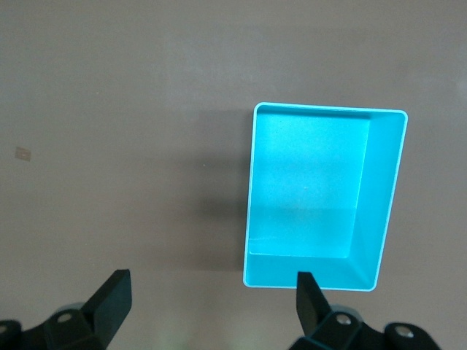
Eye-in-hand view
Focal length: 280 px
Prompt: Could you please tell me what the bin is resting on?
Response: A plain greyish-brown surface

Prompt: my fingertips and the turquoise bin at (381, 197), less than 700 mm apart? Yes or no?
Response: yes

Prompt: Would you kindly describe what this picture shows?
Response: A bright blue rectangular bin sits on a greyish-brown surface, with two black gripper fingers visible at the bottom of the view.

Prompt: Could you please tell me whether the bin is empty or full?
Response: The bin is empty.

